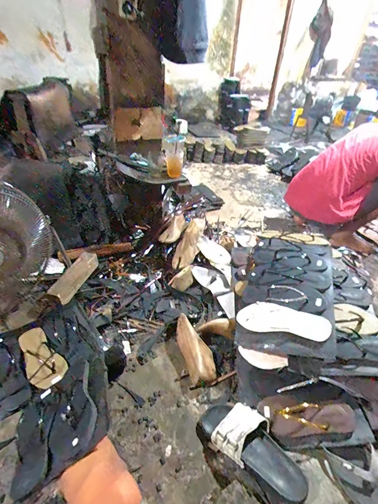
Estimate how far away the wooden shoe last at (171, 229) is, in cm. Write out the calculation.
Edge pixels: (182, 214), (161, 242)
Real span ≈ 15.8 cm
Span in the image = √((182 - 161)² + (242 - 214)²) = 35 px
Focal length ≈ 270 px
Distance from the camera = focal length × real span / span in the image = 270 × 15.8 / 35 = 121.9 cm
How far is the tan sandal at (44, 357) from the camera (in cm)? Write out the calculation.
Edge pixels: (20, 335), (57, 383)
Real span ≈ 17.4 cm
Span in the image = √((57 - 20)² + (383 - 335)²) = 61 px
Distance from the camera = focal length × real span / span in the image = 270 × 17.4 / 61 = 77.0 cm
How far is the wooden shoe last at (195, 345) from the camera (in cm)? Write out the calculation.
Edge pixels: (182, 313), (207, 383)
Real span ≈ 22.9 cm
Span in the image = √((207 - 182)² + (383 - 313)²) = 74 px
Distance from the camera = focal length × real span / span in the image = 270 × 22.9 / 74 = 83.6 cm
